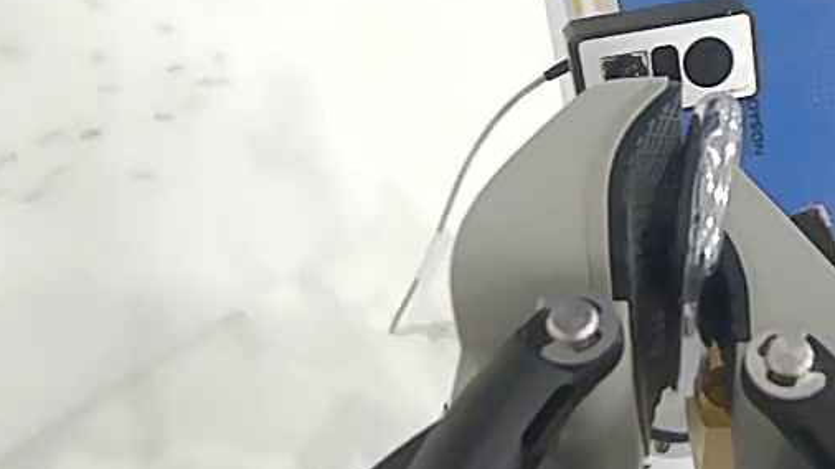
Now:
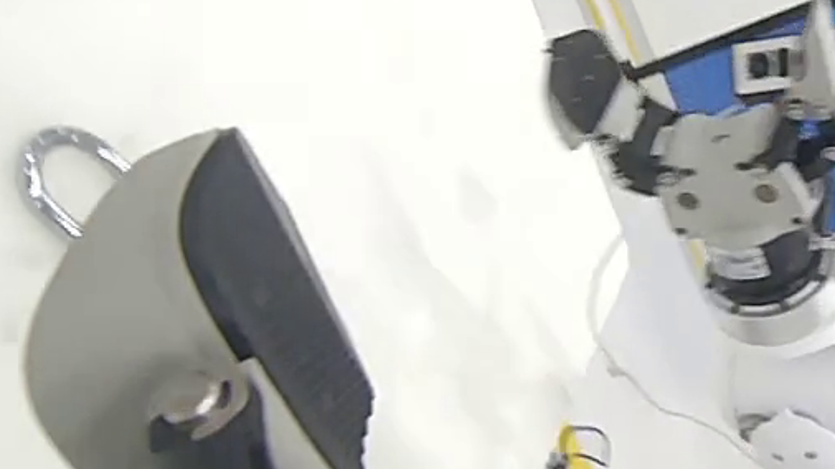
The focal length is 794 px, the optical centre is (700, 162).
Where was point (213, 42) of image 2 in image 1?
out of view
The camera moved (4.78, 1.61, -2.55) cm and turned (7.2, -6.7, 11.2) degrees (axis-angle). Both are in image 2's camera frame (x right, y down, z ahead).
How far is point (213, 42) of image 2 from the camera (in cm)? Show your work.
Same point in image 1: out of view, so can't triangulate
Depth by eye: about 33.9 cm
